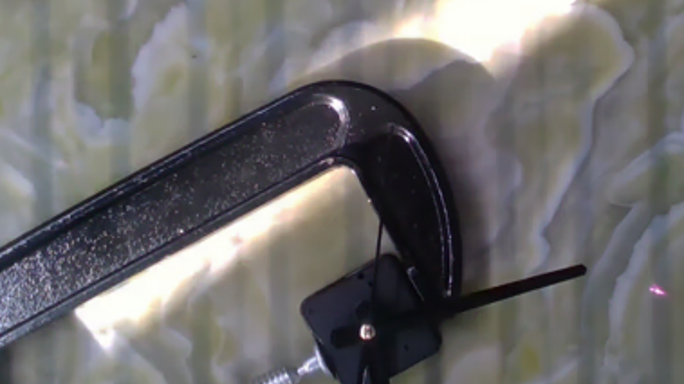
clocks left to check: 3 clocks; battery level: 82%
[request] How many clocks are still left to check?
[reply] There are 3 clocks left to check.
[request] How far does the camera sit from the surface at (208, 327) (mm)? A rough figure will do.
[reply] 427 mm
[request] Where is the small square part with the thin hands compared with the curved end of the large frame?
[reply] The small square part is just below the curved end of the large frame.
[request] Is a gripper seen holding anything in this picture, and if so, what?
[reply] No gripper is clearly visible.
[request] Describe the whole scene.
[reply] A glossy black curved frame, like a clamp, reaches in from the left over a marbled, pale green and grey surface. Near its end is a black square part with thin black hands and a small metal pin, with a threaded metal piece beside it. Bright glare shows at the top and under the frame, and there is a small pink spot at the right.
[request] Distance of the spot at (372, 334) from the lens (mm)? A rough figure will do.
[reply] 387 mm
